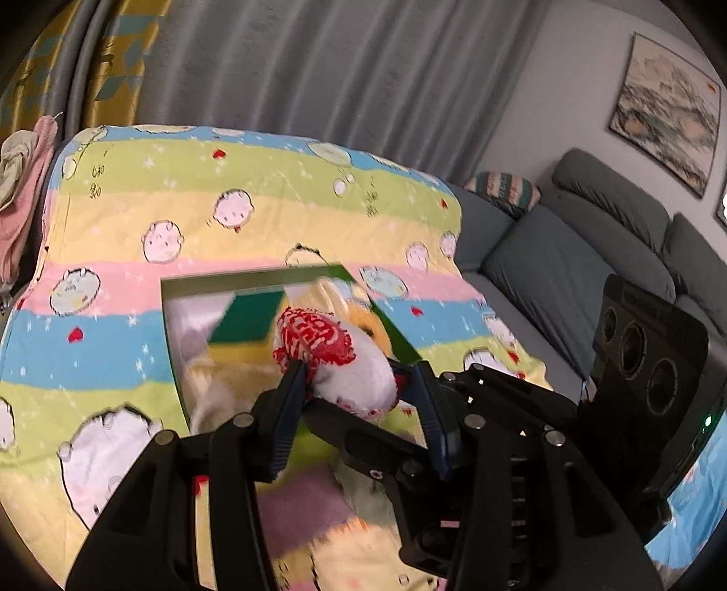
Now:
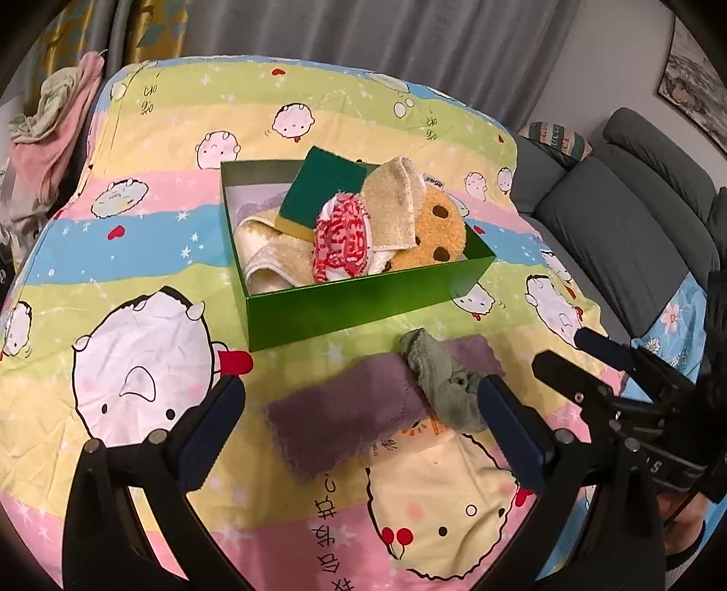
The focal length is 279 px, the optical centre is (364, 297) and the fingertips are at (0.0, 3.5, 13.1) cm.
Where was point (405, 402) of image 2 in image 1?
[334, 509]
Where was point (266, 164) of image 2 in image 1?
[200, 280]
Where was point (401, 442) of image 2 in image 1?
[334, 537]
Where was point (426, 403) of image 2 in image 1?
[350, 508]
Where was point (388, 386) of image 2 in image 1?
[319, 497]
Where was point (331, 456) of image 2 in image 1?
[279, 549]
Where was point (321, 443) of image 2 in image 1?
[273, 540]
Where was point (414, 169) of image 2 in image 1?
[334, 290]
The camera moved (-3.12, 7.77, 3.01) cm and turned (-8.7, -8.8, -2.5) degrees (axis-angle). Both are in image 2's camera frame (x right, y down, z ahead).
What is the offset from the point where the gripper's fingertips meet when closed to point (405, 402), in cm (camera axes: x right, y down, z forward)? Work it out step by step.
Match in image 1: (334, 509)
Lens distortion: too large to triangulate
Depth ≈ 18.7 cm
Right of the camera ≈ 2.9 cm
Down from the camera ≈ 7.5 cm
Offset = (right, down, depth) - fingertips = (2.9, 7.5, 18.7) - (0.0, 3.5, 13.1) = (2.9, 4.0, 5.6) cm
Between the fingers? no
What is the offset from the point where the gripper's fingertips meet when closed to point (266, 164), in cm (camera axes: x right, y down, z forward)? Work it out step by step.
Match in image 1: (200, 280)
Lens distortion: too large to triangulate
Depth ≈ 28.1 cm
Right of the camera ≈ -11.3 cm
Down from the camera ≈ -15.3 cm
Offset = (right, down, depth) - fingertips = (-11.3, -15.3, 28.1) - (0.0, 3.5, 13.1) = (-11.3, -18.8, 15.0) cm
Between the fingers? no
